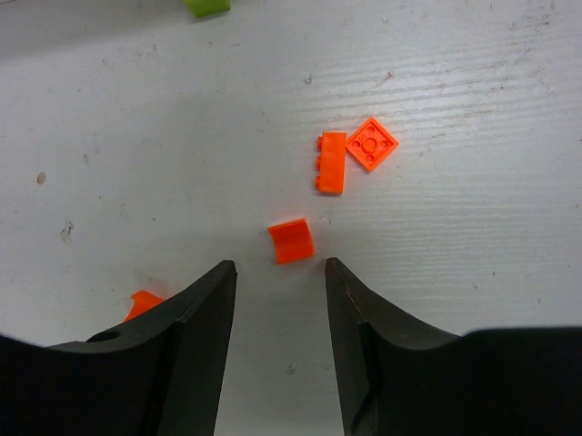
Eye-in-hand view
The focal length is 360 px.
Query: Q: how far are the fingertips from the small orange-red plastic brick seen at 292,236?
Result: 1.4 centimeters
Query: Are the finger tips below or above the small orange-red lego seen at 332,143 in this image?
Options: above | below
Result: below
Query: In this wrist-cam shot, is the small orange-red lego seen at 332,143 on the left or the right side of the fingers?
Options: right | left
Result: right
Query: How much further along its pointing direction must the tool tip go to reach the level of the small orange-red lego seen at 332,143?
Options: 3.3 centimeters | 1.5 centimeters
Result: 3.3 centimeters
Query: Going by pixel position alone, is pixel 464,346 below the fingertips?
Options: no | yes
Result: yes
